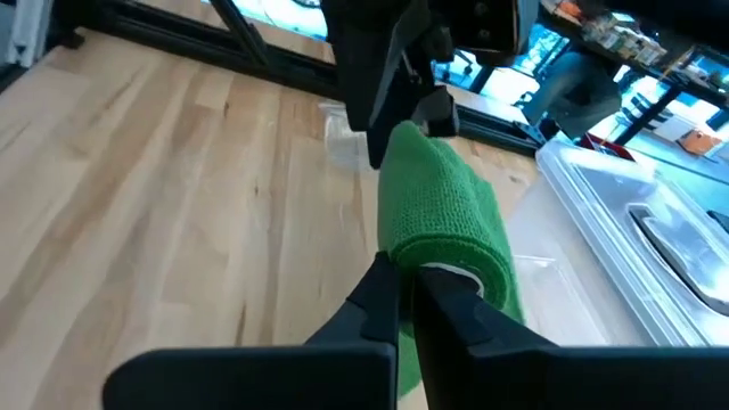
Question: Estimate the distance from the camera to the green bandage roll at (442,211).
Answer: 0.104 metres

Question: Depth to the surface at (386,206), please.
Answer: 0.120 metres

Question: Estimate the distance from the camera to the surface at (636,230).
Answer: 0.300 metres

